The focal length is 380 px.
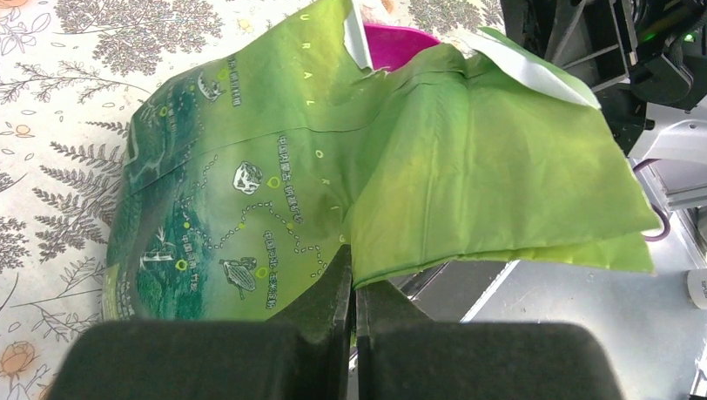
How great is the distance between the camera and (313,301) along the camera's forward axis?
0.289ft

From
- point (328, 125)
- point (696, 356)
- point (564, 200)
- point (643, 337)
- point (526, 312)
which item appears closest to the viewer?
point (564, 200)

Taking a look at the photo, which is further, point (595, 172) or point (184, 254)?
point (184, 254)

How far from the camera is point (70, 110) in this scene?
0.975ft

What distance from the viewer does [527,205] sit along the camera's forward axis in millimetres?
100

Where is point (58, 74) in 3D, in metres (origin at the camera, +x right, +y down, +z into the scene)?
(-0.233, -0.099, 0.300)

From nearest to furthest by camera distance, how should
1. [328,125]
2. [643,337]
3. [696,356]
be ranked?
[328,125]
[643,337]
[696,356]

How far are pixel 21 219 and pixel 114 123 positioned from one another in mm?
96

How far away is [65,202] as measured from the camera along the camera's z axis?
28.1 cm

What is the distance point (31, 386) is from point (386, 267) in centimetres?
28.5

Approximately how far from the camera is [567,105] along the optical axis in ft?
0.362

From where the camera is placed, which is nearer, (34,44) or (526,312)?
(34,44)

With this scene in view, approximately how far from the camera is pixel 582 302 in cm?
51.4

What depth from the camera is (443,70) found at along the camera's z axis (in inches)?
4.93

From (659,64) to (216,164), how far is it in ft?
1.220

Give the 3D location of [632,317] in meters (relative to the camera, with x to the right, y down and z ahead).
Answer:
(0.430, 0.181, 0.559)

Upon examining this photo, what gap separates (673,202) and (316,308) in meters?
0.866

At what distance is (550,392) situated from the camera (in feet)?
0.096

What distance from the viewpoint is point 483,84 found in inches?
4.78

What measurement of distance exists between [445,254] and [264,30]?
369 mm

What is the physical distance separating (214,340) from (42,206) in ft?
1.060

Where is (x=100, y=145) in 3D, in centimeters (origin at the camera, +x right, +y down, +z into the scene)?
(-20.1, -4.3, 30.0)
